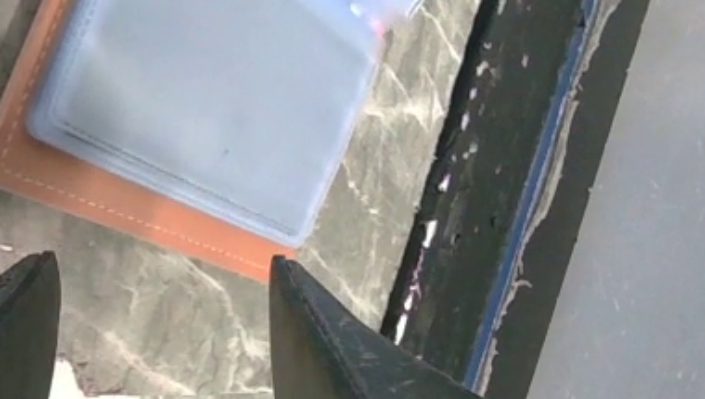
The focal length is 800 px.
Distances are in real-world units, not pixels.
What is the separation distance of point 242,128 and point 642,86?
26.4 cm

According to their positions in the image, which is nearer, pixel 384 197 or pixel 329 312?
pixel 329 312

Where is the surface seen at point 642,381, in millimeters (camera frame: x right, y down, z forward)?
(168, 108, 520)

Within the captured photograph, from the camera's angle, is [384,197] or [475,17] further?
[475,17]

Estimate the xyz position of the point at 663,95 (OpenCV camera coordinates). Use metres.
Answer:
(0.148, -0.051, 0.426)

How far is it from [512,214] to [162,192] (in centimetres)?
19.3

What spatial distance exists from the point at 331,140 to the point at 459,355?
0.473ft

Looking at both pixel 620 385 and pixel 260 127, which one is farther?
pixel 620 385

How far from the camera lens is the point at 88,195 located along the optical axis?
166 mm

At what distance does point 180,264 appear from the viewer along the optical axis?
20.4 centimetres

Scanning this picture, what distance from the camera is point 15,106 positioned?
149 mm

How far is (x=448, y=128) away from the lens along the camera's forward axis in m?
0.291

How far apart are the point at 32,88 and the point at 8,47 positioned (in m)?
0.010

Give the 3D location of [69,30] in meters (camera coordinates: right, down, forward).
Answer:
(-0.056, -0.034, 0.152)

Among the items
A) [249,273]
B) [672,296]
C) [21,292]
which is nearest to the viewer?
[21,292]

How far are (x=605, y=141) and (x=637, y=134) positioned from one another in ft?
0.123

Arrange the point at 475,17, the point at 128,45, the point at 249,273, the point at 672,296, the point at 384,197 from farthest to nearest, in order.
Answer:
the point at 672,296
the point at 475,17
the point at 384,197
the point at 249,273
the point at 128,45

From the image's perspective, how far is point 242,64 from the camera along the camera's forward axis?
7.44 inches

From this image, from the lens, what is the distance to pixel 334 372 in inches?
3.61

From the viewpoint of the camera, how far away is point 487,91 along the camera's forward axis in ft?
0.985

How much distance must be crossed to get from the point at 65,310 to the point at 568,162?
0.238m

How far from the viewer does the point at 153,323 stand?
0.661ft

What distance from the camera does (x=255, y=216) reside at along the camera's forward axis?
0.205 m
